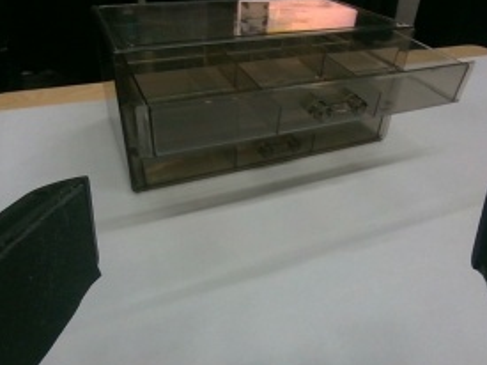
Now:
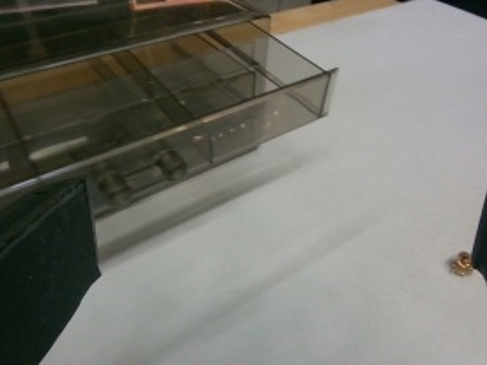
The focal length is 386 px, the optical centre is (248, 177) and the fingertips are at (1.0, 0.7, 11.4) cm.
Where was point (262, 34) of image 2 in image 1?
[405, 39]
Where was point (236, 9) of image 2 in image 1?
[383, 21]
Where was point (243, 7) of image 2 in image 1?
[390, 19]
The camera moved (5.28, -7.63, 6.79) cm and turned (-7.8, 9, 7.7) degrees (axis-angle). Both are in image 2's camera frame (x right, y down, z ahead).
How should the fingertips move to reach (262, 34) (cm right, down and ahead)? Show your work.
In image 1: (405, 39)
Lens distortion: small
Without the rotation = (405, 39) rotated by (7.8, -9, -7.7) degrees = (322, -32)
Shift in y = -32 − 34 = -66 px
Pixels from centre = -32 − 177 = -209 px
Depth = (focal length × move down − pixels from centre × move ahead) / shift = (386 × (-7.63) − (-209) × 6.79) / (-66) = (-2945.18 − (-1419.11)) / (-66) = -1526.07 / (-66) = 23.1 cm
Right of the camera = (x − centre x) × depth / focal length = (262 − 248) × 23.1 / 386 = 0.8 cm
Down from the camera = (y − centre y) × depth / focal length = (34 − 177) × 23.1 / 386 = -8.6 cm
Offset = (right, down, depth) − fingertips = (0.8, -8.6, 23.1) − (1.0, 0.7, 11.4) = (-0.2, -9.3, 11.7) cm
If I closed now, would that point be between the fingertips? no
